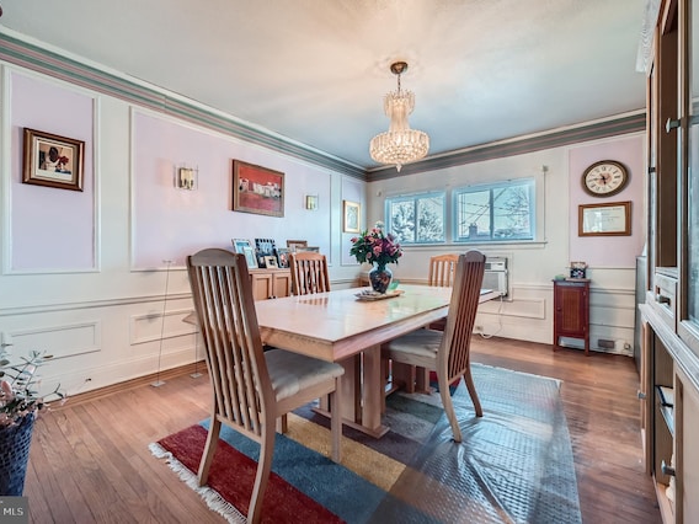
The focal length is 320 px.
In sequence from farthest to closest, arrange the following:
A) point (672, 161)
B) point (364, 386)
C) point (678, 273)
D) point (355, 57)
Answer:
point (355, 57) → point (364, 386) → point (672, 161) → point (678, 273)

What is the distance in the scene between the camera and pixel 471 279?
185 centimetres

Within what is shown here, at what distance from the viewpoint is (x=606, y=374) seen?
115 inches

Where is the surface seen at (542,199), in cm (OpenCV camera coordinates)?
(232, -75, 395)

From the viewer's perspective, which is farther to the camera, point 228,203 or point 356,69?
point 228,203

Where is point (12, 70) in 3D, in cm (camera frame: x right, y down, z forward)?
(-225, -128, 202)

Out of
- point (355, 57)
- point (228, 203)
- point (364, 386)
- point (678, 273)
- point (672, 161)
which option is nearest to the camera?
point (678, 273)

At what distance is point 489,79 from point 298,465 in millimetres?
3121

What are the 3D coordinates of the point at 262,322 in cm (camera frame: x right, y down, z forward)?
(-39, 27, 140)

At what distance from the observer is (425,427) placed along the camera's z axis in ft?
6.52

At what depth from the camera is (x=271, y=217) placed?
12.5ft

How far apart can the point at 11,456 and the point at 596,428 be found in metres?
2.91

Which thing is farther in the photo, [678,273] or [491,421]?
[491,421]

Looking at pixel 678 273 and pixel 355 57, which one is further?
pixel 355 57

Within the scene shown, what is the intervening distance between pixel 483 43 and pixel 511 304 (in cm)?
301

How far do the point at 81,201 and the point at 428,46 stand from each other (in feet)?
9.16

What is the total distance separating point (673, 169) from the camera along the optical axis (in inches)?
50.6

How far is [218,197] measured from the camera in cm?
325

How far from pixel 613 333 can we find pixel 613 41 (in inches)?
111

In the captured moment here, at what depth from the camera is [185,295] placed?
2.96 m

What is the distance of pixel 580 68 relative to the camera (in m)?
2.58

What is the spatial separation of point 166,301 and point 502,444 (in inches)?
111

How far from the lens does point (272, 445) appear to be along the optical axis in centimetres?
126
